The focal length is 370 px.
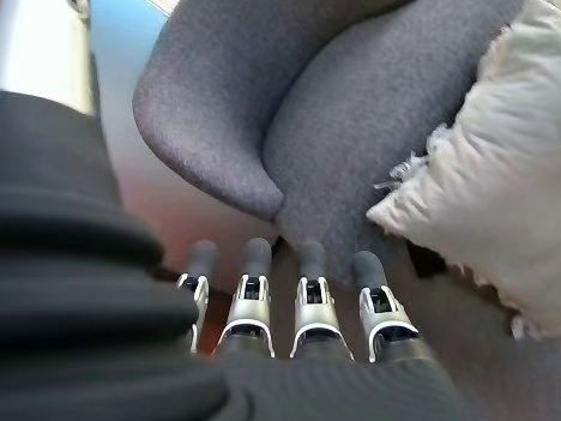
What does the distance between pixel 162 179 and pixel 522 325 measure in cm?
107.6

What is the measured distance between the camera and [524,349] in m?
0.720

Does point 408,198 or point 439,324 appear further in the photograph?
point 439,324

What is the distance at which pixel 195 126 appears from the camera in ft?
3.059

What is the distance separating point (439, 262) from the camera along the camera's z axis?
3.018 feet

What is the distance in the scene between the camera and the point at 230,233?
146.7cm

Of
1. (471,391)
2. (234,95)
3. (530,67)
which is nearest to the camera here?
(530,67)

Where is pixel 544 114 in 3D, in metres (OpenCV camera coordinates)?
(0.364, -0.135, 0.518)

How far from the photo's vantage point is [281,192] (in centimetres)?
83.0

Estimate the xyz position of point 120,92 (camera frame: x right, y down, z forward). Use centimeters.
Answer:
(-50.5, -37.5, 113.9)

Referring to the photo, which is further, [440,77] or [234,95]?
[234,95]

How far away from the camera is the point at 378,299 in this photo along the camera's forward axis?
13.3cm

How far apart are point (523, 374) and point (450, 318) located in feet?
0.527

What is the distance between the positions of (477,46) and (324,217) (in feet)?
1.279

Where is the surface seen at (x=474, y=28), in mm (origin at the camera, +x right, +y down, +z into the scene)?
(329, -312, 619)

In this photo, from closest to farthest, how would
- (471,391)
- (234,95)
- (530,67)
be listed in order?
(530,67)
(471,391)
(234,95)

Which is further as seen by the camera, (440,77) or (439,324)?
(439,324)

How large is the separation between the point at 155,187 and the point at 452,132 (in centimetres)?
101.1

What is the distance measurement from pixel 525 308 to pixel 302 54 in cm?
83.0

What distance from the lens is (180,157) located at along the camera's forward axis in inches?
31.05

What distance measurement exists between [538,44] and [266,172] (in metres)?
0.601

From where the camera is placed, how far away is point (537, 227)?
550 mm

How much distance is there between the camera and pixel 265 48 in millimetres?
1062
